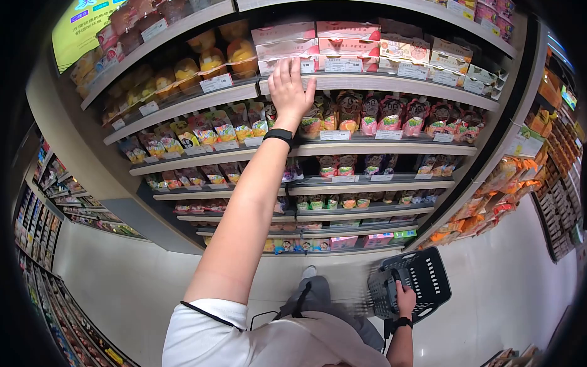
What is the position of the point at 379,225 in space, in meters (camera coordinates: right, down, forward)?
(0.520, 0.257, 1.074)

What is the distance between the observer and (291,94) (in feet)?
1.327

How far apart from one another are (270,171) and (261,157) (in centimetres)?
3.5

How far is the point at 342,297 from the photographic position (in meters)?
1.203

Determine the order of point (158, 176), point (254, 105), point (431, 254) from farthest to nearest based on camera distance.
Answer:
point (431, 254) → point (158, 176) → point (254, 105)

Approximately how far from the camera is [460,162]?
60.2 centimetres

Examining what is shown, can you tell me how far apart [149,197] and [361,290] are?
1.532 meters

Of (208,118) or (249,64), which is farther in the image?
(208,118)

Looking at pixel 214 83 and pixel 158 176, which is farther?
pixel 158 176

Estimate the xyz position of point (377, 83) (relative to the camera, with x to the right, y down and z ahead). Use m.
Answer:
(0.200, -0.243, 0.388)

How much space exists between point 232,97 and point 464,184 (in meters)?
1.017

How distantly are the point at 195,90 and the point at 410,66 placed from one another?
58.7cm

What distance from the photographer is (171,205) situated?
99.5 centimetres

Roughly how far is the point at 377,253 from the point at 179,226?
58.71 inches

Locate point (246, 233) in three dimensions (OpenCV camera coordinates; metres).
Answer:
(-0.066, 0.069, 0.256)

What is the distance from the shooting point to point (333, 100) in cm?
52.3

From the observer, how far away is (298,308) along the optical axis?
0.451m

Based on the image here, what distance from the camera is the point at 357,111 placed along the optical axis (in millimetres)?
538

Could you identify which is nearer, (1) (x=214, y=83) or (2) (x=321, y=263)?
(1) (x=214, y=83)

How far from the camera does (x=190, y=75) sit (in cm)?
42.6

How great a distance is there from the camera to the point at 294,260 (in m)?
1.362

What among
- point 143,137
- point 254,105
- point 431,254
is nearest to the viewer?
point 254,105

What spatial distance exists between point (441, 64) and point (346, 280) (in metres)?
1.465
